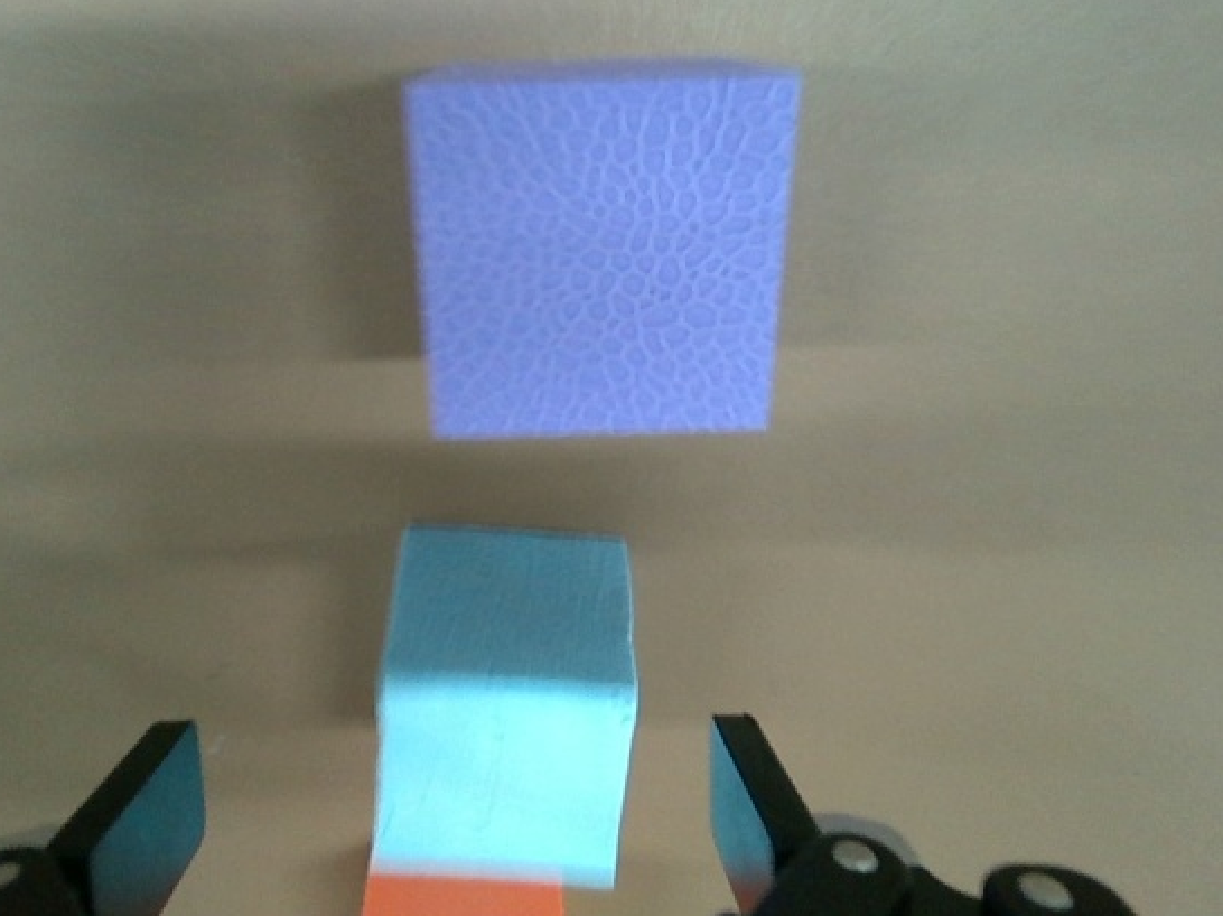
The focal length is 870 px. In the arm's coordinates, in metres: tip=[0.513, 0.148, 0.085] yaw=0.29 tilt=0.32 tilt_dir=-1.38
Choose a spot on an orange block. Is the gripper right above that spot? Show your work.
Orange block: at (415, 914)
Spot straight below the gripper: (481, 509)
Offset right in the picture ≈ -0.022 m
Offset up in the picture ≈ -0.129 m
Picture right, in the arm's axes = (cos(yaw), sin(yaw)) = (cos(0.29), sin(0.29)) = (0.958, 0.286)
Picture up, in the arm's axes = (-sin(yaw), cos(yaw)) = (-0.286, 0.958)
Move = offset right · picture right + offset up · picture up = -0.022 · (0.958, 0.286) + (-0.129) · (-0.286, 0.958) = (0.016, -0.130) m
New position = tip + move = (0.513, 0.148) + (0.016, -0.130) = (0.529, 0.018) m
Length of the move = √(0.016² + (-0.130)²) = 0.131 m
Lined up (within 0.02 m)? 0.131 ≥ 0.02, so no
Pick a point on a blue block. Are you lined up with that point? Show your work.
Blue block: at (511, 679)
Spot straight below the gripper: (481, 509)
Offset right in the picture ≈ 0.010 m
Offset up in the picture ≈ -0.009 m
Picture right, in the arm's axes = (cos(yaw), sin(yaw)) = (cos(0.29), sin(0.29)) = (0.958, 0.286)
Picture up, in the arm's axes = (-sin(yaw), cos(yaw)) = (-0.286, 0.958)
Move = offset right · picture right + offset up · picture up = 0.010 · (0.958, 0.286) + (-0.009) · (-0.286, 0.958) = (0.012, -0.006) m
New position = tip + move = (0.513, 0.148) + (0.012, -0.006) = (0.525, 0.142) m
Length of the move = √(0.012² + (-0.006)²) = 0.013 m
Lined up (within 0.02 m)? 0.013 < 0.02, so yes
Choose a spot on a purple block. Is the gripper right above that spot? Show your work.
Purple block: at (601, 202)
Spot straight below the gripper: (481, 509)
Offset right in the picture ≈ 0.026 m
Offset up in the picture ≈ 0.095 m
Picture right, in the arm's axes = (cos(yaw), sin(yaw)) = (cos(0.29), sin(0.29)) = (0.958, 0.286)
Picture up, in the arm's axes = (-sin(yaw), cos(yaw)) = (-0.286, 0.958)
Move = offset right · picture right + offset up · picture up = 0.026 · (0.958, 0.286) + 0.095 · (-0.286, 0.958) = (-0.002, 0.098) m
New position = tip + move = (0.513, 0.148) + (-0.002, 0.098) = (0.511, 0.246) m
Length of the move = √((-0.002)² + 0.098²) = 0.098 m
Lined up (within 0.02 m)? 0.098 ≥ 0.02, so no
